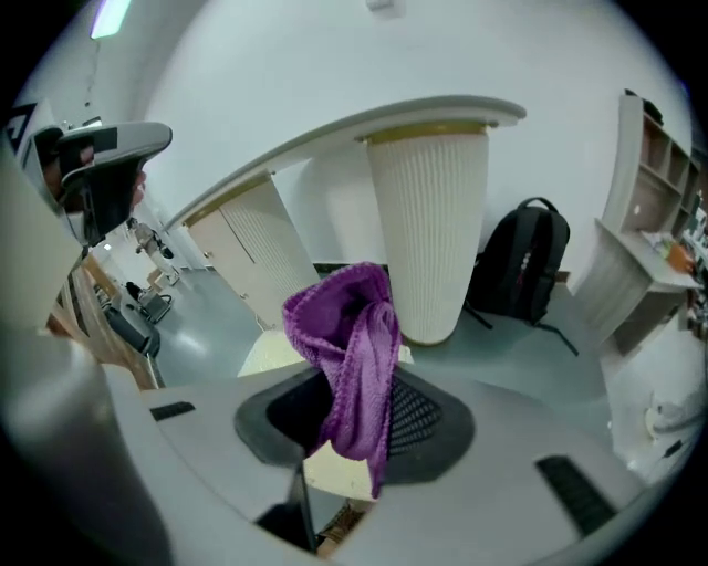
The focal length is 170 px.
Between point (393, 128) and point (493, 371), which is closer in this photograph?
point (393, 128)

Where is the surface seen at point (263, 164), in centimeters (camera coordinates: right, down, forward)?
(-18.1, -23.3, 26.7)

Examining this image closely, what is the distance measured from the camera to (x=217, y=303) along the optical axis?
1.41 m

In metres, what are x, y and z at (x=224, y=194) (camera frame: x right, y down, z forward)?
(-0.357, -0.239, 0.355)

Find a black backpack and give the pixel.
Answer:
[527, 271]

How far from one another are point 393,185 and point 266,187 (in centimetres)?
45.9

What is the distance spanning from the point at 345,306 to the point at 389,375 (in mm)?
47

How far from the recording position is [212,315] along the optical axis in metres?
1.30

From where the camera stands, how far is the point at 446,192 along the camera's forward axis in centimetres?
26.9

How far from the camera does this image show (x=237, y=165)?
0.77 metres

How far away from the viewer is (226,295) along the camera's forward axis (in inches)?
57.25

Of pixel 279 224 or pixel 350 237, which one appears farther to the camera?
pixel 350 237

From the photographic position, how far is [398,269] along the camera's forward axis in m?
0.47

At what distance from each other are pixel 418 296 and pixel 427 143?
394 millimetres

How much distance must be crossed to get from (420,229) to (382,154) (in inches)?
6.87

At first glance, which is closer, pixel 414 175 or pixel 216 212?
pixel 414 175

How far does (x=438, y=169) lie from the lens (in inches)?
9.63

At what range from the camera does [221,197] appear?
380 mm
